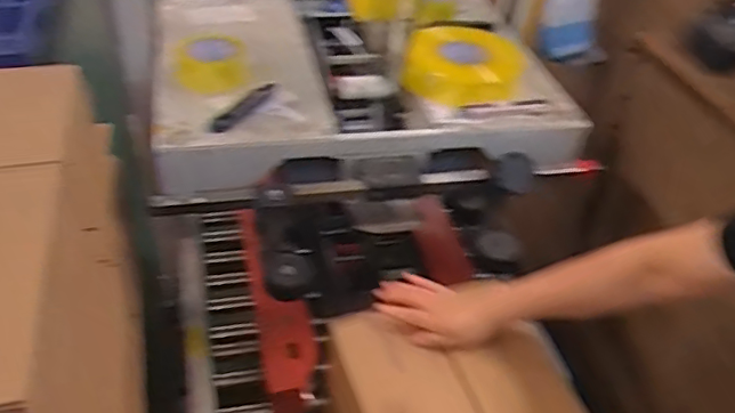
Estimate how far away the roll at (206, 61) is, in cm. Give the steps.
Opposite edges: (173, 67), (248, 67)
Actual span: about 12.8 cm
Apparent span = 248 - 173 = 75 px
Focal length: about 660 px
Distance from the camera = focal length * actual span / apparent span = 660 * 12.8 / 75 = 112.6 cm
